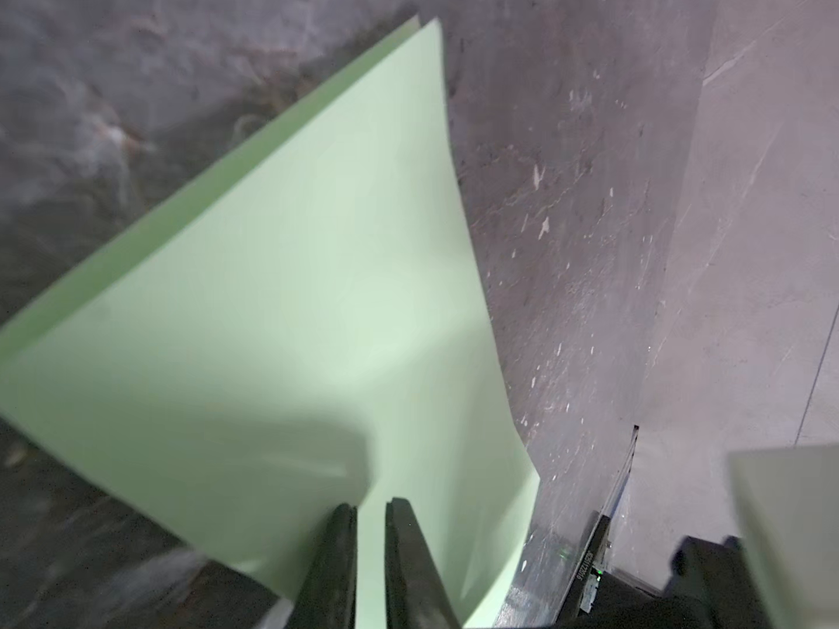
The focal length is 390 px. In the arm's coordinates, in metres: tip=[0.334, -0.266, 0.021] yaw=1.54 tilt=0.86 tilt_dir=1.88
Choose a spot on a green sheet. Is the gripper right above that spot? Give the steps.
Green sheet: at (254, 370)
Going straight down, the gripper lands at: (350, 518)
Offset right in the image ~ -0.024 m
Offset up in the image ~ 0.044 m
Image right, in the arm's axes = (cos(yaw), sin(yaw)) = (cos(1.54), sin(1.54)) = (0.031, 1.000)
Image up, in the arm's axes = (-sin(yaw), cos(yaw)) = (-1.000, 0.031)
Move = offset right * image right + offset up * image up = -0.024 * (0.031, 1.000) + 0.044 * (-1.000, 0.031) = (-0.045, -0.023) m
New position = tip + move = (0.334, -0.266) + (-0.045, -0.023) = (0.289, -0.289) m
Length of the move = sqrt((-0.045)**2 + (-0.023)**2) = 0.051 m
Lined up (within 0.02 m)? 0.051 >= 0.02, so no
